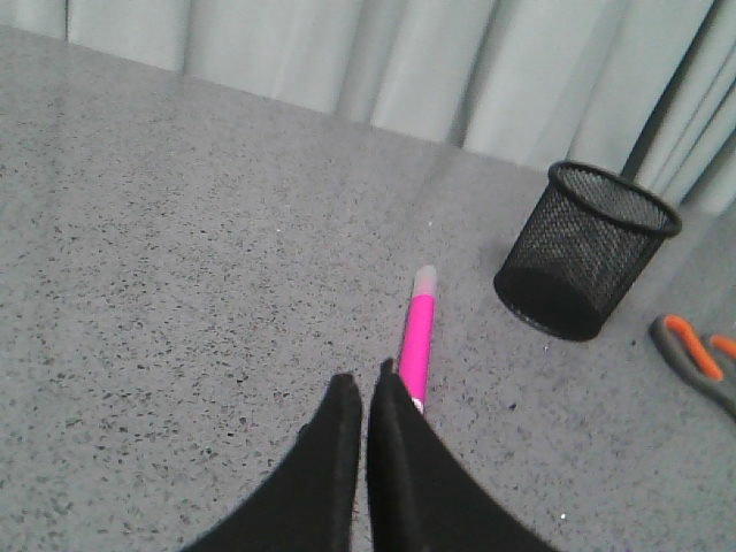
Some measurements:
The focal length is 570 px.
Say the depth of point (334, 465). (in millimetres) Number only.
78
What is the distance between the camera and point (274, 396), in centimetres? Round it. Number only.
27
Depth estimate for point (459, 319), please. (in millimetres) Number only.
370
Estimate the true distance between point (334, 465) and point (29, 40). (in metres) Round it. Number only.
0.58
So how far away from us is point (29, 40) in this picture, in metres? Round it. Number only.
0.52
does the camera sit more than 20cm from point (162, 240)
Yep.
